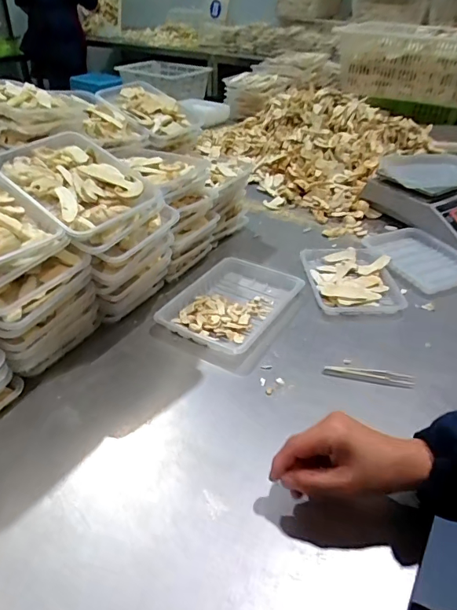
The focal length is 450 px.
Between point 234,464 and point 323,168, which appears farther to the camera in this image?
point 323,168

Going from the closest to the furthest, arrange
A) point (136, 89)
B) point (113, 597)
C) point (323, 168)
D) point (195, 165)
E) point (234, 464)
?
point (113, 597) → point (234, 464) → point (195, 165) → point (136, 89) → point (323, 168)

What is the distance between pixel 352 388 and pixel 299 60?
4.223 ft

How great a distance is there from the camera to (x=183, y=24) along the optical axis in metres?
2.48

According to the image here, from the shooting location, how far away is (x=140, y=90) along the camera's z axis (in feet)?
2.82

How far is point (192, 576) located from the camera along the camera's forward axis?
0.39 meters

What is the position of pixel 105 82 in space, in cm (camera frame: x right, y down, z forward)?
(-65.9, -119.4, 242.8)

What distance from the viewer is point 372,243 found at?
2.773 ft

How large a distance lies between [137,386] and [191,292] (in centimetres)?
17.9

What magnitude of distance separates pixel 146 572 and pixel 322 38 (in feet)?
8.44

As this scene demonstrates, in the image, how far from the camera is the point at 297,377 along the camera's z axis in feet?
1.90

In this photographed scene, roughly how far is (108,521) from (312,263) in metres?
0.54

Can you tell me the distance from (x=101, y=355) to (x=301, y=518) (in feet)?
1.08

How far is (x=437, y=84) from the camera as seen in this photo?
4.459 feet

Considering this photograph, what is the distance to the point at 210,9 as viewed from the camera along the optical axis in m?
2.33

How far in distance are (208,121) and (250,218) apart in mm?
715

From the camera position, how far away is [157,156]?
724 mm

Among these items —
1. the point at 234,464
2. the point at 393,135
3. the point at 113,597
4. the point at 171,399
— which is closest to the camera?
the point at 113,597

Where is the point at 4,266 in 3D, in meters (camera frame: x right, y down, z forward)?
(-0.230, -0.039, 0.464)

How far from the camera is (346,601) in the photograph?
0.38 meters

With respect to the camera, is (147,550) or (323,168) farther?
(323,168)

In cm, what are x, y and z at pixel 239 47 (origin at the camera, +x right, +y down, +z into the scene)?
(5.9, -133.9, 235.6)

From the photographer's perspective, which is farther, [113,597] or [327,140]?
[327,140]
